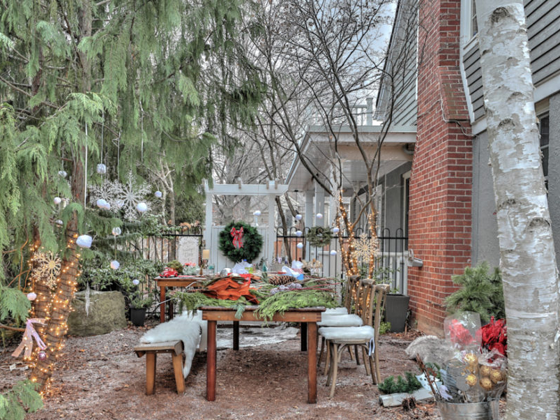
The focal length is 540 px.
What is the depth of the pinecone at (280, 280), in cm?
566.8
